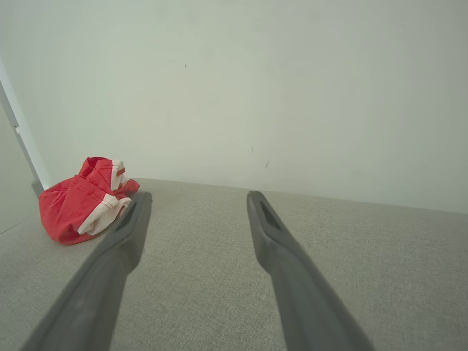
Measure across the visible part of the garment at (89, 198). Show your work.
True span ≈ 15.4 cm
Edges: (46, 231), (125, 171)
Span in the image = √((125 − 46)² + (231 − 171)²) = 99 px
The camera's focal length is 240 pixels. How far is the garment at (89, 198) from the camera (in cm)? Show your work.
Depth = focal length × true span / span in the image = 240 × 15.4 / 99 = 37.3 cm
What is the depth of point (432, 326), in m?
0.166
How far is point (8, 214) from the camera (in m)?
1.015
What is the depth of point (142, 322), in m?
0.216
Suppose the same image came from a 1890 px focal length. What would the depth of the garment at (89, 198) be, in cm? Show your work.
Depth = focal length × true span / span in the image = 1890 × 15.4 / 99 = 294.0 cm
